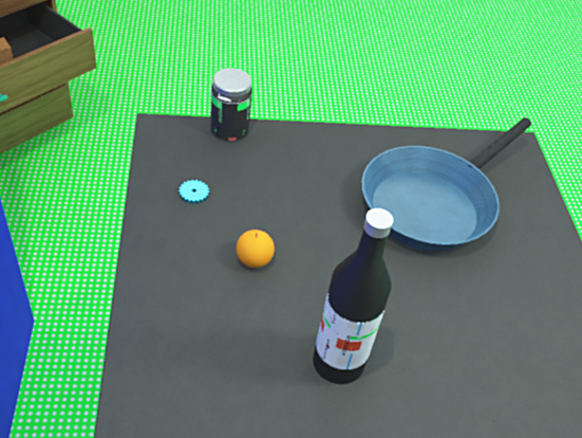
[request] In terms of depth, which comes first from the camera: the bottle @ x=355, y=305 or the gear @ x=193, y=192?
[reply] The bottle.
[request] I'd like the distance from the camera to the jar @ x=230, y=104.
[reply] Approximately 1.26 meters.
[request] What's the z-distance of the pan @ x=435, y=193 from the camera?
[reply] Approximately 1.29 meters.
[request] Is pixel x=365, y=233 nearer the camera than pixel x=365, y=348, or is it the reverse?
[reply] Pixel x=365, y=233.
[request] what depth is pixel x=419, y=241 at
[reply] Approximately 1.15 meters.
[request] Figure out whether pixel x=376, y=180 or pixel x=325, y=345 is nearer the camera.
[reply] Pixel x=325, y=345.
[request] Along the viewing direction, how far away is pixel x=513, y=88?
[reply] Approximately 2.80 meters.
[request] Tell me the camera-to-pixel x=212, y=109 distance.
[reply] Approximately 1.29 meters.
